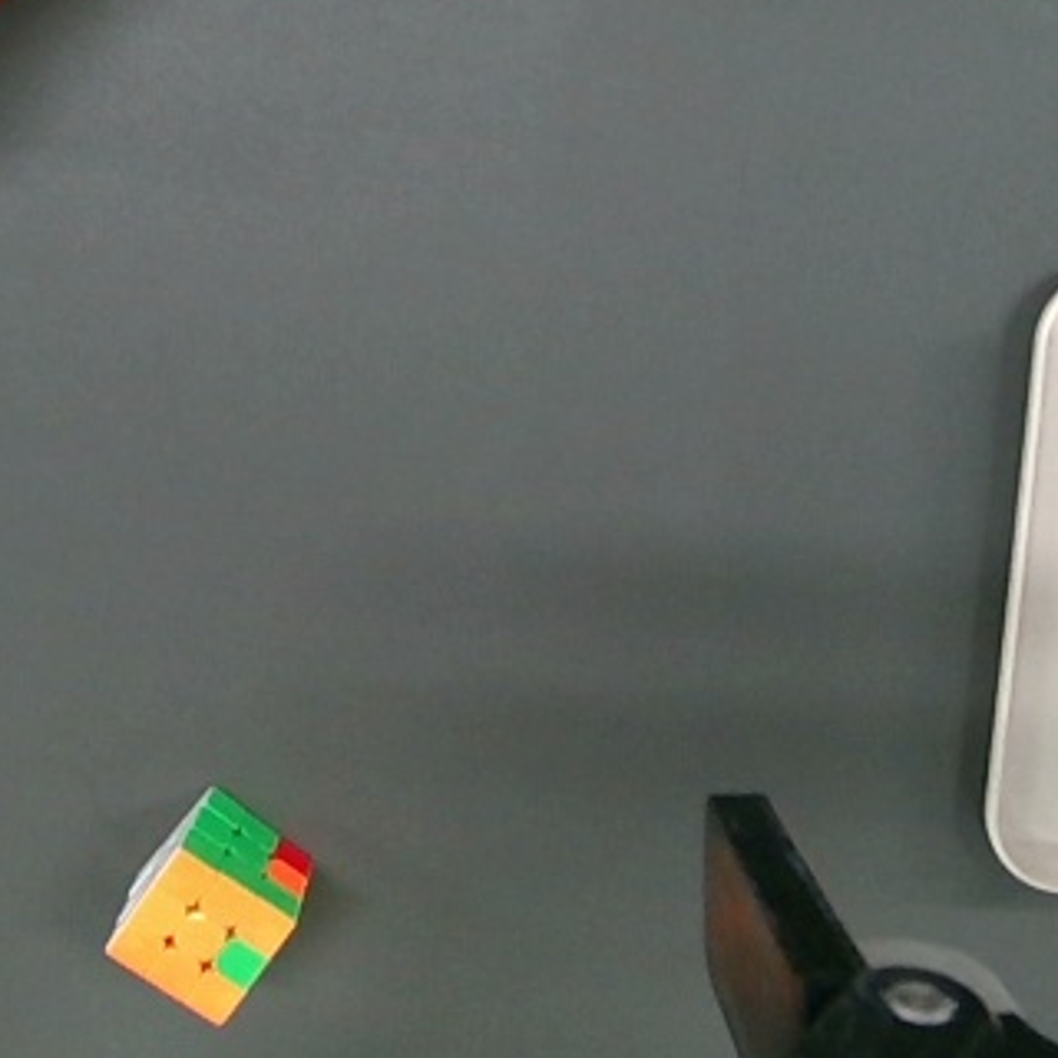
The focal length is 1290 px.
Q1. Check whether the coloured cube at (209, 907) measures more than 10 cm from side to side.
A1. No

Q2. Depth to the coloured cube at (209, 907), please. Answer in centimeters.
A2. 50.0 cm

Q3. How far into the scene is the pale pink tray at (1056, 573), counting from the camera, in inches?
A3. 20.9 in

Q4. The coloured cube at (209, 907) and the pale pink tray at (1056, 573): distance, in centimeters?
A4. 37.0 cm

